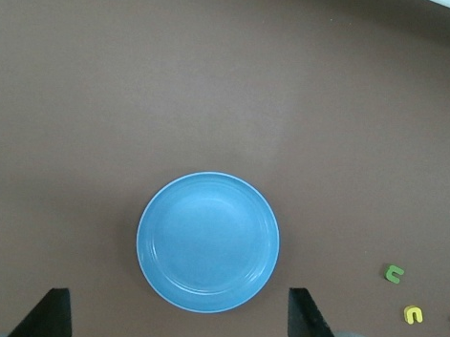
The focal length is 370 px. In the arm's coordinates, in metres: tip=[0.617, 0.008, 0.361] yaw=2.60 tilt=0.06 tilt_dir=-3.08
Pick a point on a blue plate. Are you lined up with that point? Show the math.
Blue plate: pixel (206, 242)
Where the gripper would land: (184, 186)
Error right in the image ≈ 0.030 m
Error up in the image ≈ -0.082 m
Image right, in the arm's axes = (cos(yaw), sin(yaw)) = (cos(2.60), sin(2.60)) = (-0.857, 0.516)
Image up, in the arm's axes = (-sin(yaw), cos(yaw)) = (-0.516, -0.857)
Move = error right × image right + error up × image up = 0.030 × (-0.857, 0.516) + (-0.082) × (-0.516, -0.857) = (0.017, 0.086) m
New position = tip + move = (0.617, 0.008) + (0.017, 0.086) = (0.634, 0.094) m
Length of the move = √(0.017² + 0.086²) = 0.088 m
Lined up (within 0.02 m)? 0.088 ≥ 0.02, so no
